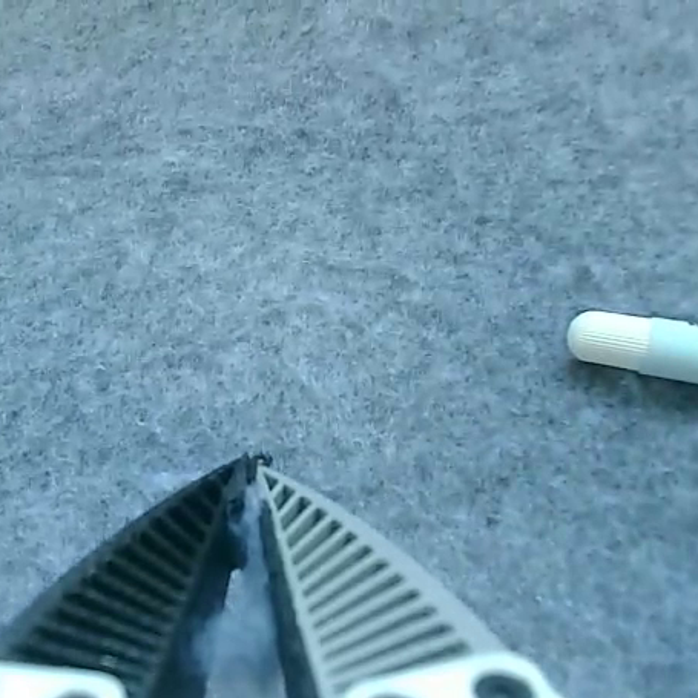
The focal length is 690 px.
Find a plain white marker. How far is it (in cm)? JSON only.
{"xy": [671, 350], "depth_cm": 14.6}
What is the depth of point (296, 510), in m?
0.12
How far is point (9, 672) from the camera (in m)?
0.08
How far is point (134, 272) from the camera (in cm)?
19.1
